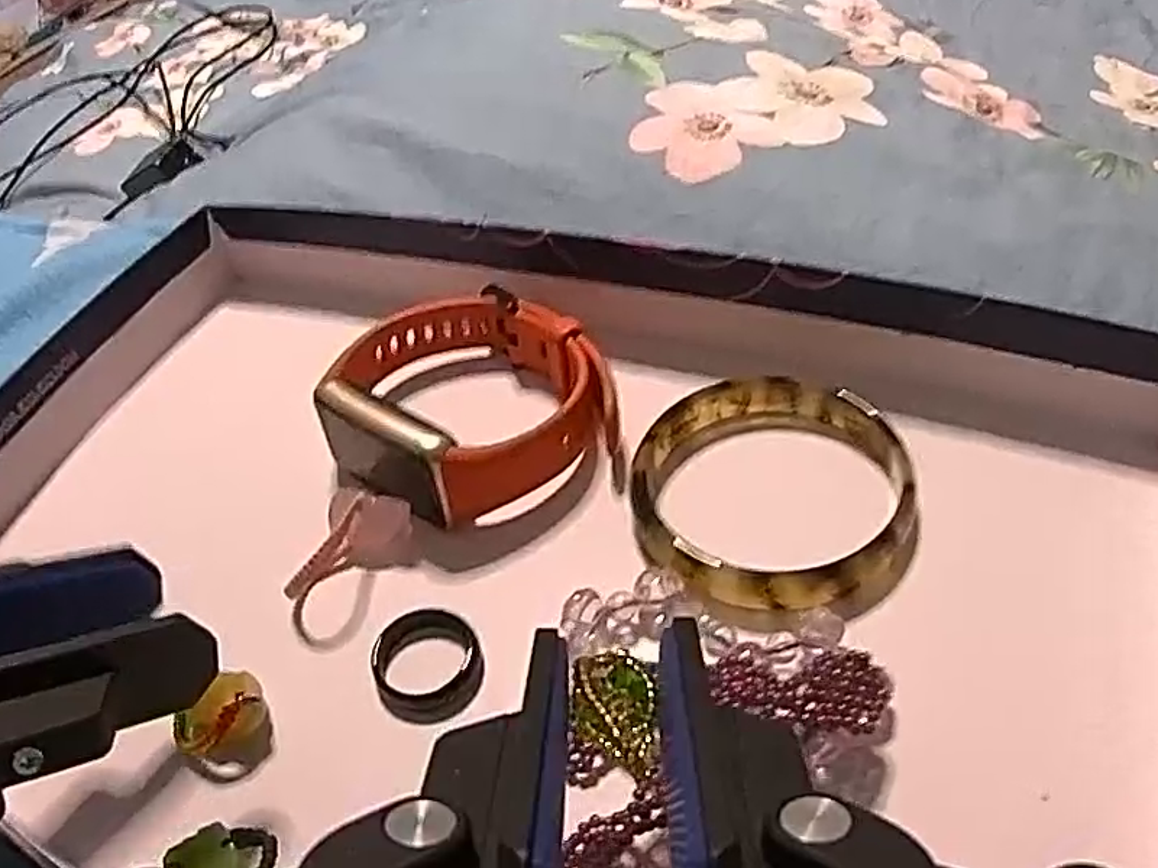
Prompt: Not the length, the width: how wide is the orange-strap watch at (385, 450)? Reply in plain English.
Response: Approximately 2.7 in.

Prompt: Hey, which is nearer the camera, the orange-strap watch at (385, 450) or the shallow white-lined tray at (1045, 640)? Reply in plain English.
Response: The nearer one is the shallow white-lined tray.

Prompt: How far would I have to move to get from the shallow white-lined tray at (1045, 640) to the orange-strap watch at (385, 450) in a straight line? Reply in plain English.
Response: About 5.7 in apart.

